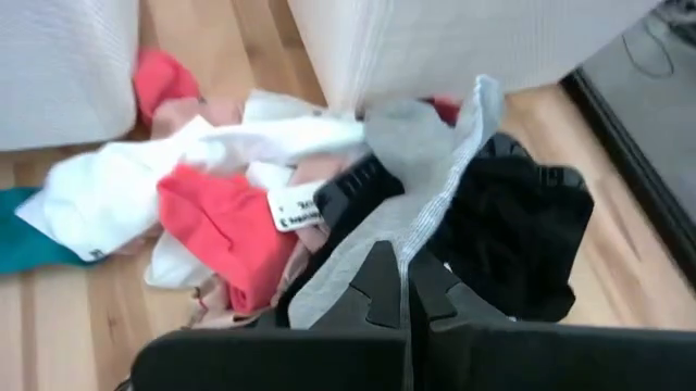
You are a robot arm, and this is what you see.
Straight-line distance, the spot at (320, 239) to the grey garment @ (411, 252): 7.0 inches.
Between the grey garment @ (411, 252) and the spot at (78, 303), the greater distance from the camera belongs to the spot at (78, 303).
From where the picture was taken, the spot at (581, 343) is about 1.3 inches away.
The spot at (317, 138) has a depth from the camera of 11.0 inches.
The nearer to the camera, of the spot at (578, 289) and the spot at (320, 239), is the spot at (320, 239).
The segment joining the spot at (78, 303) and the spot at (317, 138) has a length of 8.9 inches.
